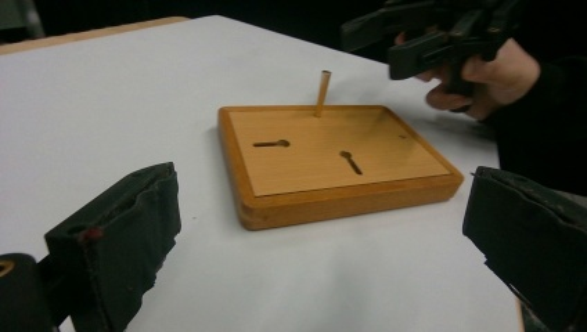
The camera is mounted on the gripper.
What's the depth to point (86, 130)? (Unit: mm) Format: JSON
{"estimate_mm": 239}
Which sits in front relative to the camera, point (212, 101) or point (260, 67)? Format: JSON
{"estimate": "point (212, 101)"}
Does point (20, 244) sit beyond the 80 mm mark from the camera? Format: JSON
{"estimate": true}
